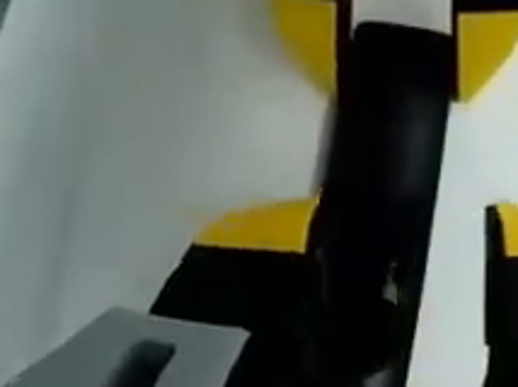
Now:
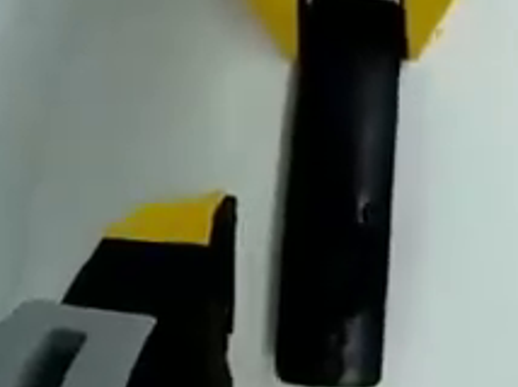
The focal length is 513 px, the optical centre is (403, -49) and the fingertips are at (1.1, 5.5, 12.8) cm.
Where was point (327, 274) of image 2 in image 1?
[352, 327]
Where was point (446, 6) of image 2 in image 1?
[506, 54]
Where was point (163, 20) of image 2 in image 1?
[190, 46]
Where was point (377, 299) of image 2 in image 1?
[401, 356]
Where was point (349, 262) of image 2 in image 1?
[377, 316]
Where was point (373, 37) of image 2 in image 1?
[420, 75]
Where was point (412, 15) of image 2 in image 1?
[466, 59]
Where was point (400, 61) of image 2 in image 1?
[449, 102]
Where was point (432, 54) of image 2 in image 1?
[485, 97]
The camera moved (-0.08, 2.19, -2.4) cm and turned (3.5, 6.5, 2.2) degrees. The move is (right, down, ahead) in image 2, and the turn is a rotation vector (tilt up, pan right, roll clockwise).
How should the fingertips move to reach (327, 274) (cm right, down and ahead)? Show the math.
Match in image 1: (352, 327)
Lens distortion: too large to triangulate
Estimated depth ~ 15.0 cm
Right of the camera ~ -2.6 cm
Down from the camera ~ 11.1 cm
From the fingertips = (right, down, depth) - fingertips = (-2.6, 11.1, 15.0) - (1.1, 5.5, 12.8) = (-3.7, 5.6, 2.2) cm
Between the fingers? no
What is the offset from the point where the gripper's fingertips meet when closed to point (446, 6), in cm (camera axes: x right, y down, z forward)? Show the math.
Match in image 1: (506, 54)
Lens distortion: small
Corrected for the turn = (506, 54) rotated by (-3.5, -6.5, -2.2) degrees = (452, 82)
Shift in y = 82 - 6 = 76 px
Pixels from centre = 82 - (-49) = 131 px
Depth = (focal length * move down - pixels from centre * move ahead) / shift = (513 * 2.19 - 131 * (-2.4)) / 76 = (1123.47 - (-314.4)) / 76 = 1437.87 / 76 = 18.9 cm
Right of the camera = (x - centre x) * depth / focal length = (446 - 403) * 18.9 / 513 = 1.6 cm
Down from the camera = (y - centre y) * depth / focal length = (6 - (-49)) * 18.9 / 513 = 2.0 cm
From the fingertips = (right, down, depth) - fingertips = (1.6, 2.0, 18.9) - (1.1, 5.5, 12.8) = (0.5, -3.5, 6.1) cm
Between the fingers? no
